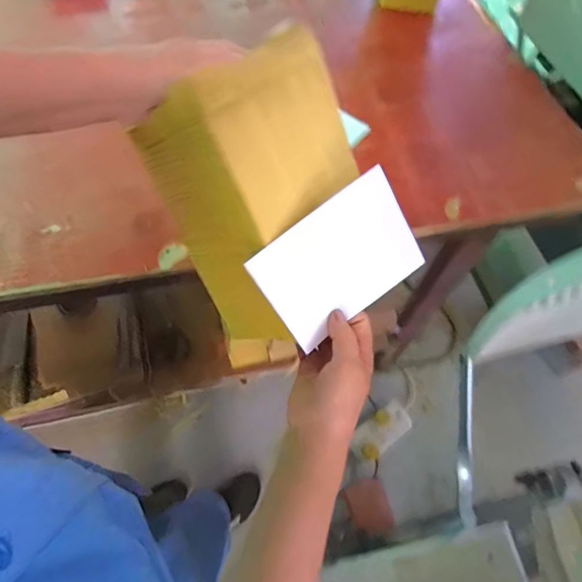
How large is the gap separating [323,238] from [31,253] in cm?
39.1

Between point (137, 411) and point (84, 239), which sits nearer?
point (84, 239)

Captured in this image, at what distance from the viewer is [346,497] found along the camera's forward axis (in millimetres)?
1046

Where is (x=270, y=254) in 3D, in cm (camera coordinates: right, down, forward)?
(-1.7, -3.1, 34.1)

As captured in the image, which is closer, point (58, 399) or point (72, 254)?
point (72, 254)

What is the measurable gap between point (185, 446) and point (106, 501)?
1.05 meters

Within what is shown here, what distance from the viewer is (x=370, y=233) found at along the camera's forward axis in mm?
376

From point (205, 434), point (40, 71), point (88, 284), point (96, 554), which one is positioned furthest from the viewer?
point (205, 434)

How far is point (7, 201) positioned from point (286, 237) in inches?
18.15

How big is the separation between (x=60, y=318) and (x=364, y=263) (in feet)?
2.59

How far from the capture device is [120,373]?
939 mm

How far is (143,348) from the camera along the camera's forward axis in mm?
947

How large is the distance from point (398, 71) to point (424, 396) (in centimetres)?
100.0

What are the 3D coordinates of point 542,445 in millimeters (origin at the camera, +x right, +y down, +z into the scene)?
(935, 572, 1494)

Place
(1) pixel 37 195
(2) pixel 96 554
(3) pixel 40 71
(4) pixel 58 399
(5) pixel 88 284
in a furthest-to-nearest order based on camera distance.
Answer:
(4) pixel 58 399 > (1) pixel 37 195 > (5) pixel 88 284 > (3) pixel 40 71 > (2) pixel 96 554

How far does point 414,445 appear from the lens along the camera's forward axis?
1.29m

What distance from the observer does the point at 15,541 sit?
8.32 inches

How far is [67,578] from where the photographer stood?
22.1 cm

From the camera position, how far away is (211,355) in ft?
3.12

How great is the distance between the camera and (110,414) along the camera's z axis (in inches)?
50.23

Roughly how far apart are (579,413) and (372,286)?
151.9 centimetres

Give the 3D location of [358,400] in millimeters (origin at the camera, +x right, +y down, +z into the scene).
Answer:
(58, 94, 348)

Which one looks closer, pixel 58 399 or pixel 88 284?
pixel 88 284
